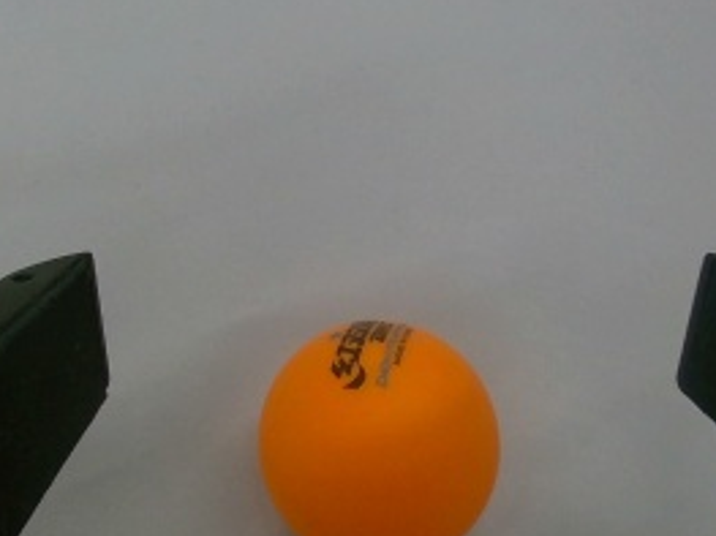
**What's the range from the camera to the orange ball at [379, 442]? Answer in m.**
0.085 m

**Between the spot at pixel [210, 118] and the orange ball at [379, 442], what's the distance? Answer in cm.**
10.5 cm

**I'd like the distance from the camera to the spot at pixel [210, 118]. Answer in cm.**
15.6 cm

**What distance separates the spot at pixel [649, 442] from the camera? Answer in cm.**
13.0 cm

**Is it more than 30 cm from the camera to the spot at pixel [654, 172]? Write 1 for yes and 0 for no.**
0

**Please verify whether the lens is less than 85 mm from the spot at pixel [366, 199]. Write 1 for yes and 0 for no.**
0

